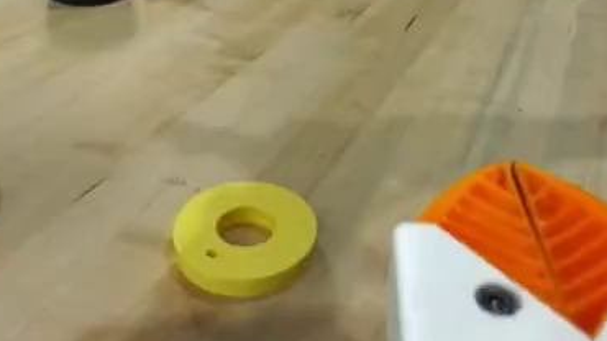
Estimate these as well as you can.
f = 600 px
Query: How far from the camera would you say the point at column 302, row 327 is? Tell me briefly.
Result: I'd say 34.2 cm.
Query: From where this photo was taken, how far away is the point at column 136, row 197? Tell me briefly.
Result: The camera is 42.3 cm from the point at column 136, row 197.
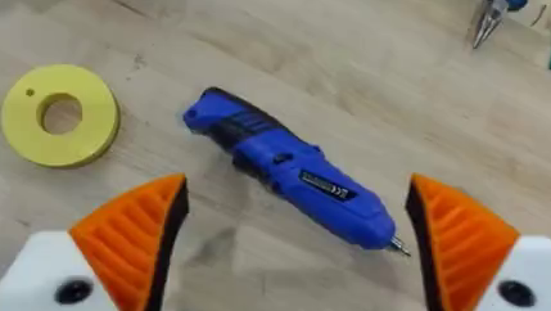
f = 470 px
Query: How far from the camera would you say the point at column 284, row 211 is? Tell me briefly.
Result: I'd say 42.1 cm.
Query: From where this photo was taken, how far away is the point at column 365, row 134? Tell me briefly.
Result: The camera is 45.0 cm from the point at column 365, row 134.
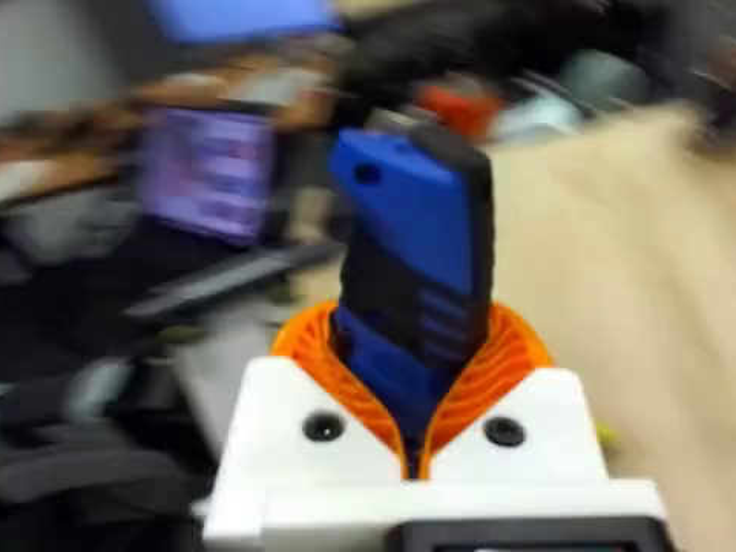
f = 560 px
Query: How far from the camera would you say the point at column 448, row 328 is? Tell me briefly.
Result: I'd say 16.1 cm.
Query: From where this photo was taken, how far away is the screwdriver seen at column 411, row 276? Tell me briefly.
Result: The camera is 16.0 cm from the screwdriver seen at column 411, row 276.
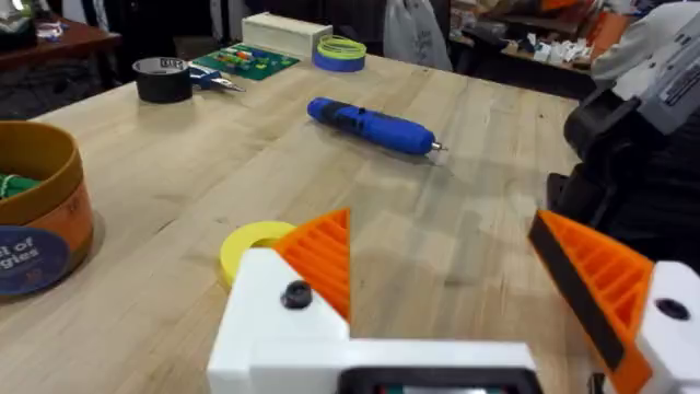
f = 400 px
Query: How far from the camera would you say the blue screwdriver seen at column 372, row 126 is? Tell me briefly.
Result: I'd say 58.0 cm.
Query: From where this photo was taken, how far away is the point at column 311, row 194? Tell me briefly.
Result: The camera is 48.4 cm from the point at column 311, row 194.
